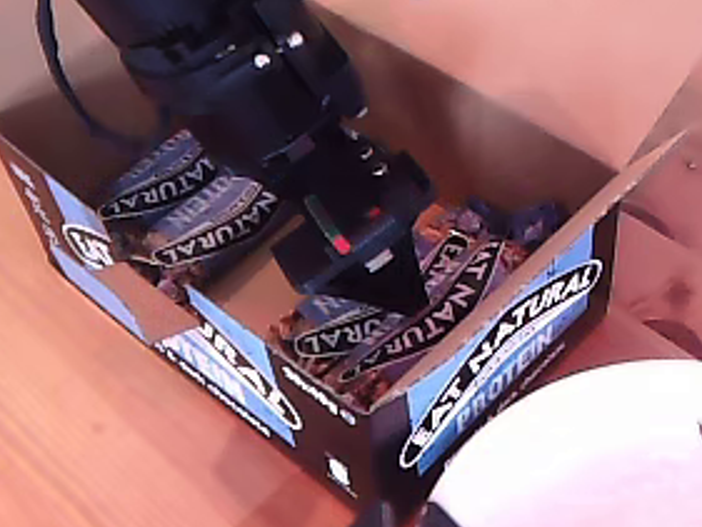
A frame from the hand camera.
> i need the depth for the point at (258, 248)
Looks like 0.53 meters.
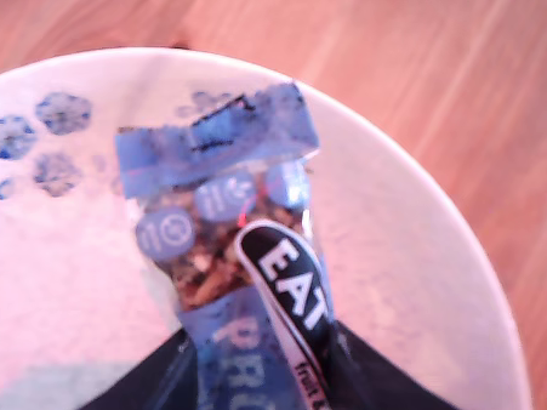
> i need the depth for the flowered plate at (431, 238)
Looks like 0.15 meters.
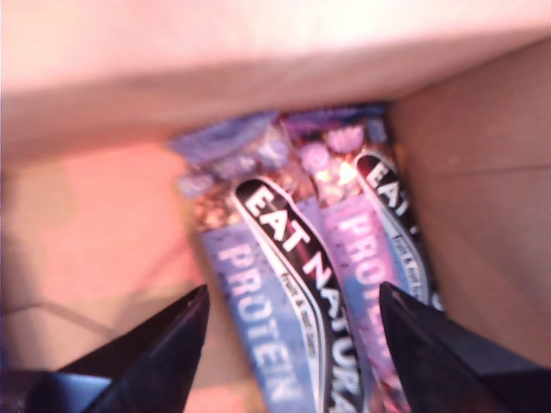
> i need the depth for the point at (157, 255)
Looks like 0.14 meters.
